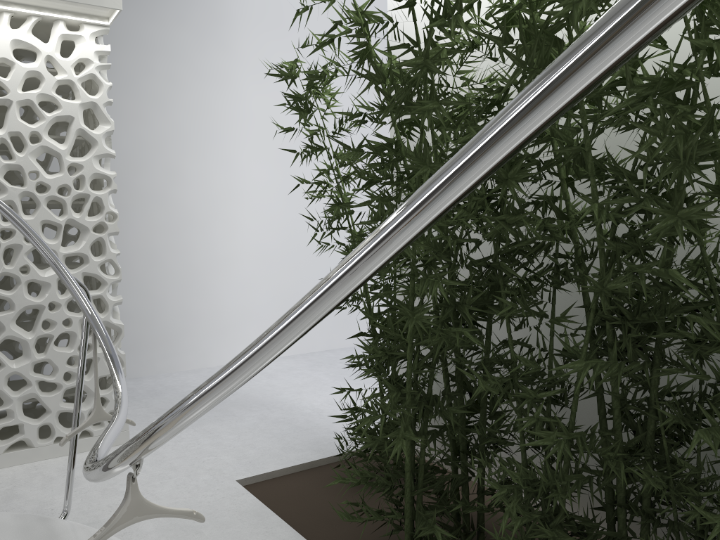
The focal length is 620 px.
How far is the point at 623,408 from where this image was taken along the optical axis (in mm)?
2574

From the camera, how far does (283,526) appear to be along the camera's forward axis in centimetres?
335

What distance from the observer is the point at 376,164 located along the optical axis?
329 centimetres

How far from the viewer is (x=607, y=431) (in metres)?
2.39

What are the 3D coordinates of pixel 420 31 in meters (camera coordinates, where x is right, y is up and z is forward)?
(0.41, 1.60, 4.20)

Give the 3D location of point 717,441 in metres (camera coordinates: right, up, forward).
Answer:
(1.15, -0.55, 2.00)

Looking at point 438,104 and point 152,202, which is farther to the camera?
point 152,202

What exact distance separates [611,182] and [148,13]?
241 inches

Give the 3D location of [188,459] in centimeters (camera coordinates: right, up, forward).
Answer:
(-121, -133, 438)

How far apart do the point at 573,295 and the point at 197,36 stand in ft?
18.7

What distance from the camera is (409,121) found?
3.31m

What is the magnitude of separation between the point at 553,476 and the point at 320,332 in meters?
6.08

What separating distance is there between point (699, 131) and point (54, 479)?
414cm

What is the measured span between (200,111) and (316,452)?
4501 mm

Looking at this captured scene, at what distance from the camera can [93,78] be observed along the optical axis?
456cm

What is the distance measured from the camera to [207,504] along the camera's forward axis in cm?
364

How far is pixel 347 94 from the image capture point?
8.36 metres

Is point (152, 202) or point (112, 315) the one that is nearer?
point (112, 315)

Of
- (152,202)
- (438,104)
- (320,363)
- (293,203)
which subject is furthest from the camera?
(293,203)

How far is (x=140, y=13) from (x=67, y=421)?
4447mm

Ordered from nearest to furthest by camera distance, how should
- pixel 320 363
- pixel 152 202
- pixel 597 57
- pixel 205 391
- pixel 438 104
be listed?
pixel 597 57
pixel 205 391
pixel 438 104
pixel 152 202
pixel 320 363

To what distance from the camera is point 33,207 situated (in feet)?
16.3

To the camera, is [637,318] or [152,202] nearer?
[637,318]
